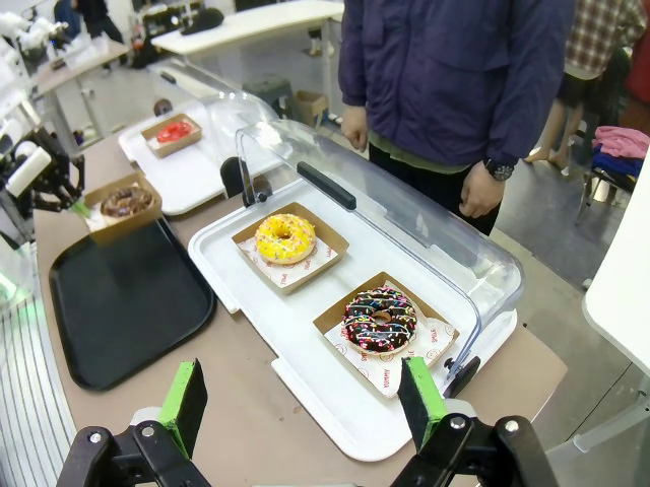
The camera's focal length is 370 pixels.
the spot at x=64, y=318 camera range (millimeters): 548
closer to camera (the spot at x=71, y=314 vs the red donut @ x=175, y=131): spot at x=71, y=314
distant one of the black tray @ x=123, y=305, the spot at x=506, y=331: black tray @ x=123, y=305
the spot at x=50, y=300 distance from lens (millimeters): 572
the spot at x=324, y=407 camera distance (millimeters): 418
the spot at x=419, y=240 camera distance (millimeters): 371
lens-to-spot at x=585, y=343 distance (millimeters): 1221
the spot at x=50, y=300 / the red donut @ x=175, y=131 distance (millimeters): 506
